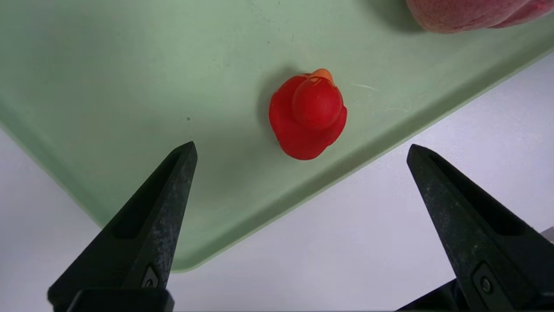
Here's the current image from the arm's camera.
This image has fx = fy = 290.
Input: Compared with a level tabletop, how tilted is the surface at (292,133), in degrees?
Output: 23°
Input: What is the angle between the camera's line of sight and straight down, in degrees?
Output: 17°
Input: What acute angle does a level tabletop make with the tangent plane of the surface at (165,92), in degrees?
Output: 0°
